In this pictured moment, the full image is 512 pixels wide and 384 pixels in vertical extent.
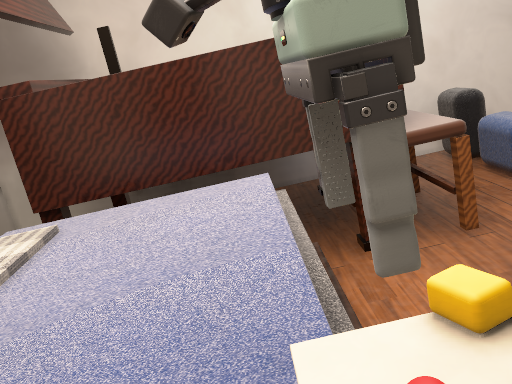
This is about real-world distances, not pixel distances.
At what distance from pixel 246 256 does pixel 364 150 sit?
0.944m

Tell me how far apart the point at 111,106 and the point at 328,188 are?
2.061 meters

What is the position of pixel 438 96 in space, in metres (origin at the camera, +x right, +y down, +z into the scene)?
(1.505, -0.787, 3.886)

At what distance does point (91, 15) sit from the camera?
376.9cm

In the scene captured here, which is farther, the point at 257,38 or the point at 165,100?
the point at 257,38

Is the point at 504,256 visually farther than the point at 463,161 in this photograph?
No

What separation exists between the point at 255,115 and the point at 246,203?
79.8 cm

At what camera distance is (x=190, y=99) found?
2.231 metres

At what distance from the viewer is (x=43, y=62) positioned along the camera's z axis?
3834 millimetres

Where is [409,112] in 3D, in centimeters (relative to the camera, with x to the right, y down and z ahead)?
(95.6, -49.5, 293.4)

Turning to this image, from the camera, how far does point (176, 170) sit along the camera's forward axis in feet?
7.573

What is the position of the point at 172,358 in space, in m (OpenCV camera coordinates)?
(-0.137, 0.272, 0.770)

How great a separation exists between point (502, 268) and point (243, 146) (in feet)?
4.196

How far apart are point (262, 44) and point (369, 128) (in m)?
2.097

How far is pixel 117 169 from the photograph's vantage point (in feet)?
7.516

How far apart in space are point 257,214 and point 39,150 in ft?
4.419

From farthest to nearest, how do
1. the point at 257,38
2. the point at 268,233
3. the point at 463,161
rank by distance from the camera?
the point at 257,38, the point at 463,161, the point at 268,233

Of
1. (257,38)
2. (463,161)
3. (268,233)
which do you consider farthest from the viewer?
(257,38)

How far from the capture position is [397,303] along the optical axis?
6.378 feet

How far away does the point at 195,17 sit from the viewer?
0.865 ft

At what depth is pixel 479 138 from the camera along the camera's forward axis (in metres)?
3.404

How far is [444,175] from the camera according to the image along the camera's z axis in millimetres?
3479

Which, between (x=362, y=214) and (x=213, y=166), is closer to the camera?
(x=213, y=166)
